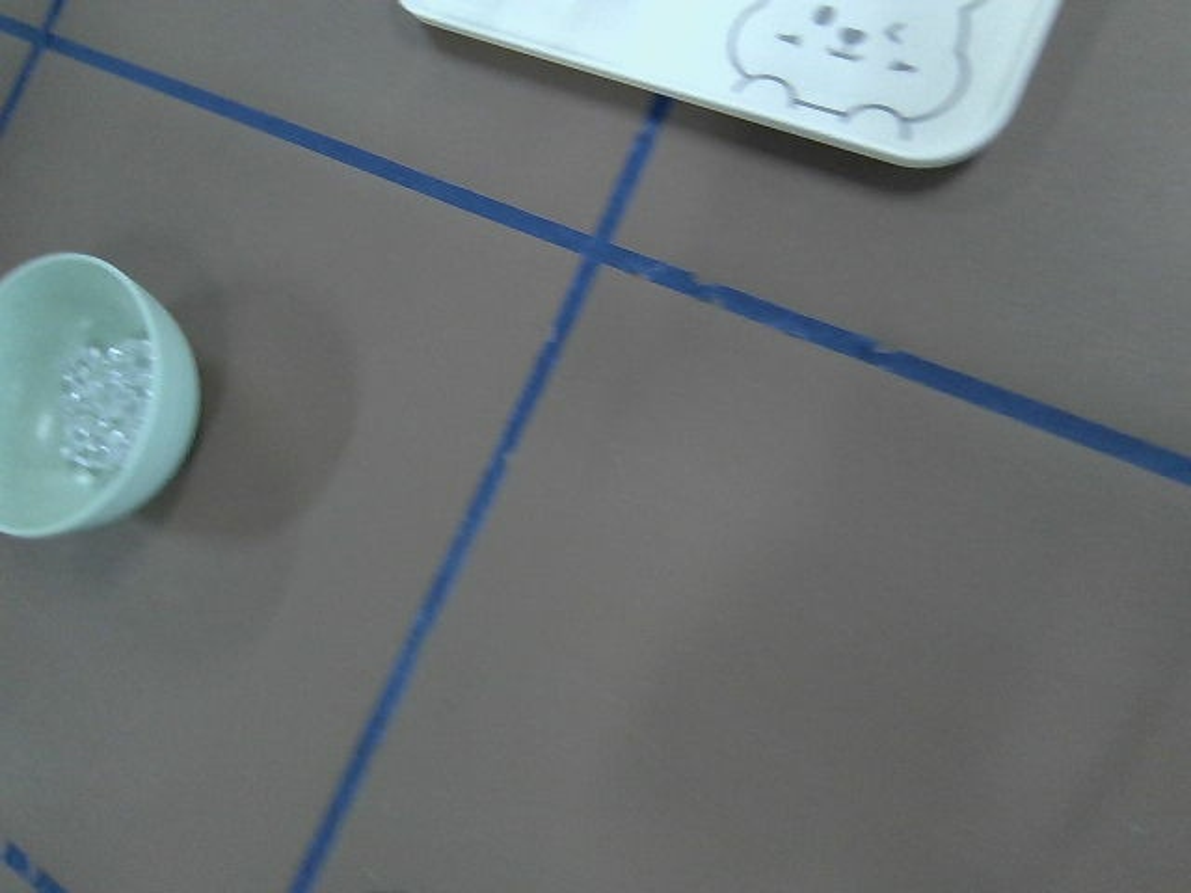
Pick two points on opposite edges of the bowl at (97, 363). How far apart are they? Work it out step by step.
Physical size ~ 12.7 cm
Edges: (99, 259), (99, 523)
Size in pixels = 523 - 259 = 264 px
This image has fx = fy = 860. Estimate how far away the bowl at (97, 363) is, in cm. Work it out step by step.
Depth = focal length * physical size / size in pixels = 860 * 12.7 / 264 = 41.4 cm
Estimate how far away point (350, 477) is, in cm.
41.2
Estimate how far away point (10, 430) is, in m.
0.45
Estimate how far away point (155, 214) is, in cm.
47.7
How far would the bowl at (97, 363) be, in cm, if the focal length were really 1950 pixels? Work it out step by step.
Depth = focal length * physical size / size in pixels = 1950 * 12.7 / 264 = 93.8 cm
